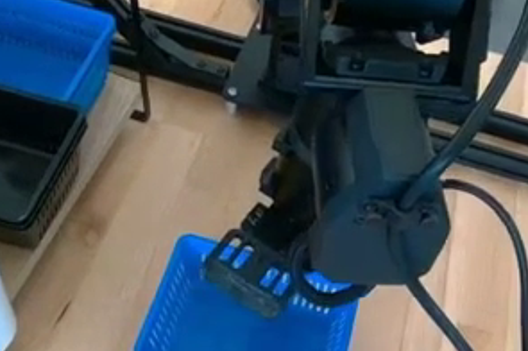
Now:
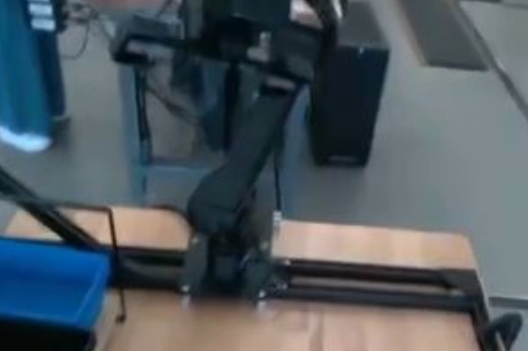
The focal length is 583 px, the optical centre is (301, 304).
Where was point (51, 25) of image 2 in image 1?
out of view
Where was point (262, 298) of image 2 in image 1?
hidden
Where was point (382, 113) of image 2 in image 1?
out of view
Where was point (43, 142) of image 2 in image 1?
out of view
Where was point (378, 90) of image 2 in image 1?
out of view
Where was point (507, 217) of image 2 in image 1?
out of view
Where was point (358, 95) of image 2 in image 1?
out of view
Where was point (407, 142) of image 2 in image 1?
out of view
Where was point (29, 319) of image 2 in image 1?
out of view
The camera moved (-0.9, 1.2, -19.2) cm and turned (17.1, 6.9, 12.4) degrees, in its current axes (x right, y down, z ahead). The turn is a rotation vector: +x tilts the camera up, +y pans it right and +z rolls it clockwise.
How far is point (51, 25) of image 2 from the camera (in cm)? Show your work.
Match in image 1: out of view, so can't triangulate
Depth ≈ 186.1 cm
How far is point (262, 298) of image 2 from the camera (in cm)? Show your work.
Match in image 1: hidden, so can't triangulate
Depth ≈ 81.7 cm
